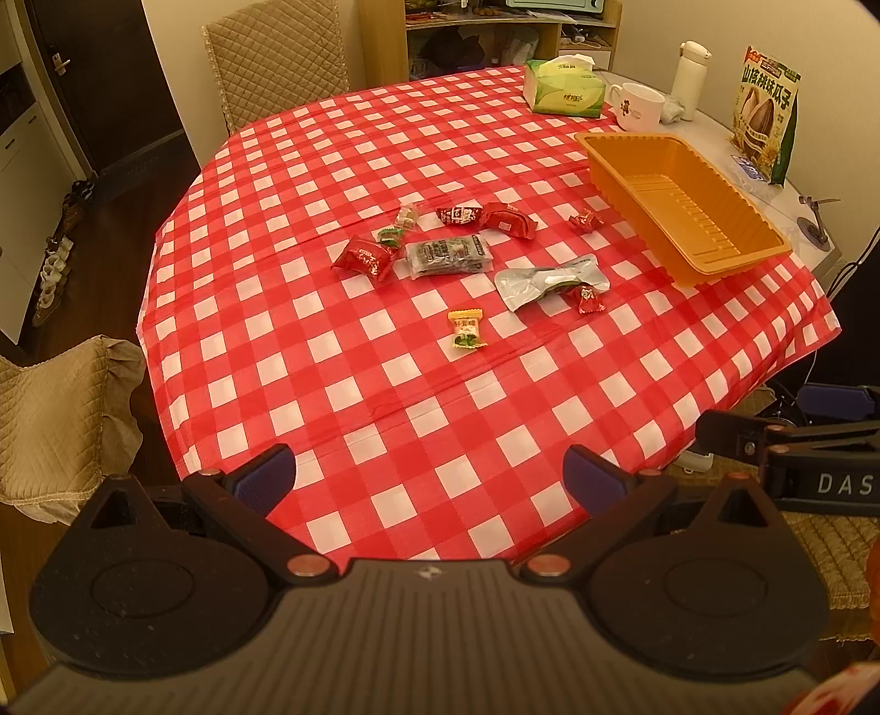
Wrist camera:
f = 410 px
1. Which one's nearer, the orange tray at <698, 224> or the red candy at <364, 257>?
The red candy
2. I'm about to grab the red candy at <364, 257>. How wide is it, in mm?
35 millimeters
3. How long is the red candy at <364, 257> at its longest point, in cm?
5.3 centimeters
